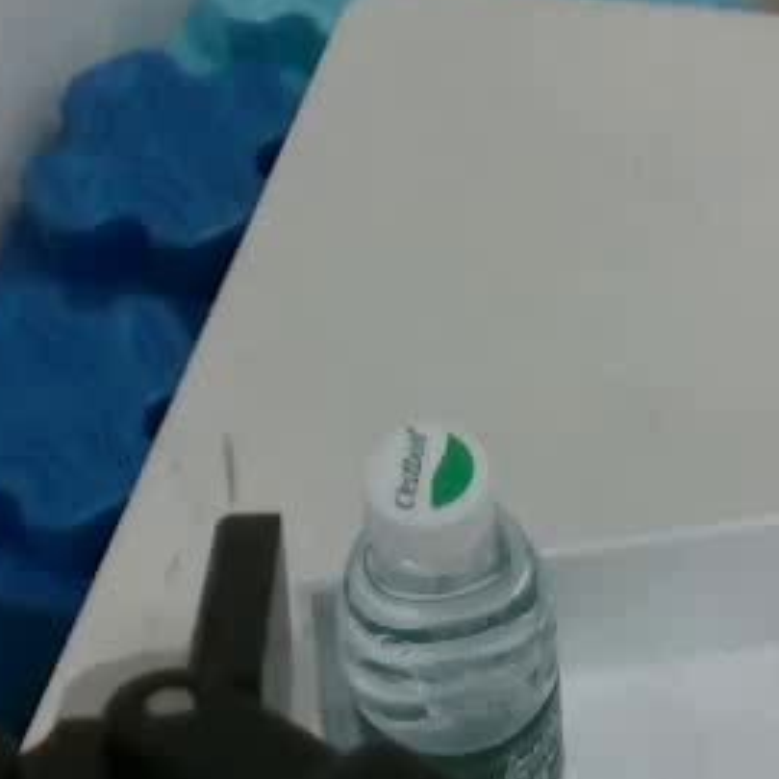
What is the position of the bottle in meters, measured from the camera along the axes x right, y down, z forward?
[0.018, 0.068, 0.429]
